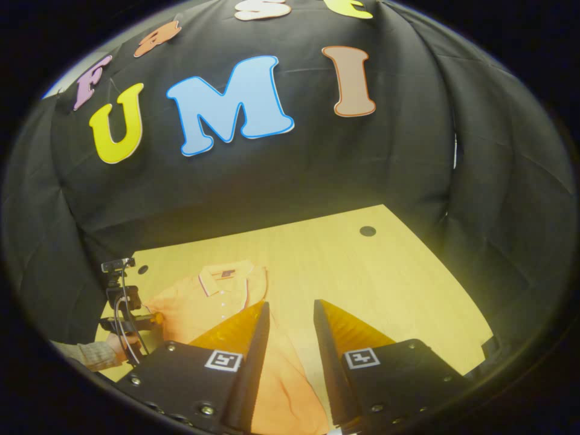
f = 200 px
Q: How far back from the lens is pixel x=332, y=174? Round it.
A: It's about 70 cm away.
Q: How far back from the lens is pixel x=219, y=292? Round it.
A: It's about 46 cm away.
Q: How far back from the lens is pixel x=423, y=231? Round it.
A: It's about 67 cm away.
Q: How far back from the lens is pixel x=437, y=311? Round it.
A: It's about 29 cm away.
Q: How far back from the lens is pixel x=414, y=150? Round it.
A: It's about 58 cm away.
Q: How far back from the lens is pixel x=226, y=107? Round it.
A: It's about 57 cm away.
